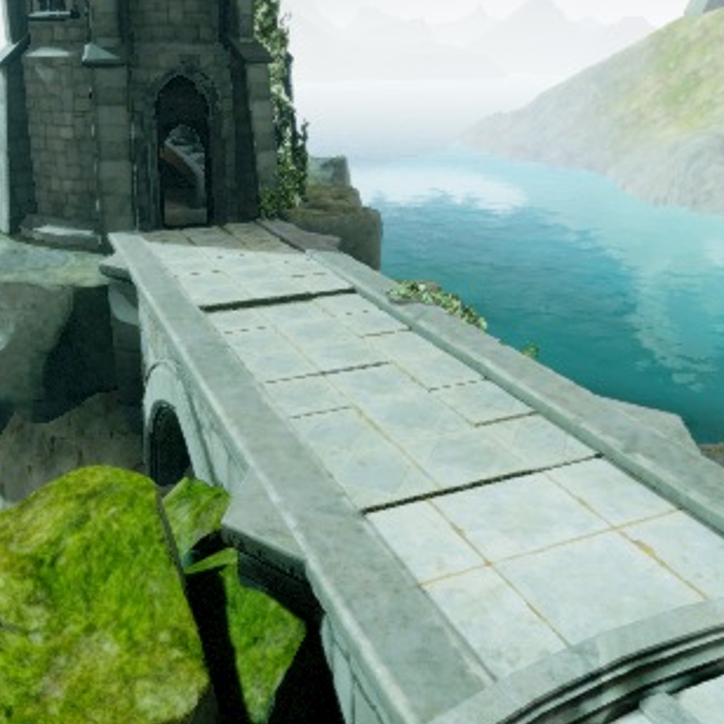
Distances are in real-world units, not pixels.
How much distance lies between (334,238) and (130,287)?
179 inches

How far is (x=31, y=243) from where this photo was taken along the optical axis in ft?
58.9

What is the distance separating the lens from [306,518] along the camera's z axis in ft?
21.7

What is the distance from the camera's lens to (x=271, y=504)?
6.82m

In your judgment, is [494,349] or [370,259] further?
[370,259]

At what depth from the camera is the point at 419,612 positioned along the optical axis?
562cm

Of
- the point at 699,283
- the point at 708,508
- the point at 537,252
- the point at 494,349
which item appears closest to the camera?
the point at 708,508

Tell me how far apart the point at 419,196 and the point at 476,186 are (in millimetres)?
6078

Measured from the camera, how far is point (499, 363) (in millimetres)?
9839

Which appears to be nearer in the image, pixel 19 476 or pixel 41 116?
pixel 19 476

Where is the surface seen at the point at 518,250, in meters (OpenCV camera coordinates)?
(10.50, -7.86, 51.66)

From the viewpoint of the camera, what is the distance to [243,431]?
8.01 metres

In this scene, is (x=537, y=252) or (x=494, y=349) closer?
(x=494, y=349)

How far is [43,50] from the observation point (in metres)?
16.3

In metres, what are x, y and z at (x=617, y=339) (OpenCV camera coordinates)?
(12.99, -1.39, 39.97)

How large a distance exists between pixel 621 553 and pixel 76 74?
15.2 m

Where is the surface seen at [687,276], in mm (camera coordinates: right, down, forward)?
(17588, -4925, 42201)

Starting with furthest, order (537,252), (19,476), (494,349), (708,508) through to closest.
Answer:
(537,252)
(19,476)
(494,349)
(708,508)

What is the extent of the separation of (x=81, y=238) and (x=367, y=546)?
1340 cm

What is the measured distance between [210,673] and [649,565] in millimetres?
3699

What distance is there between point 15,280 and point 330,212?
7295 mm

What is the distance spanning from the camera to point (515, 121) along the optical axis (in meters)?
73.4

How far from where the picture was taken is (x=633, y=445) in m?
7.93
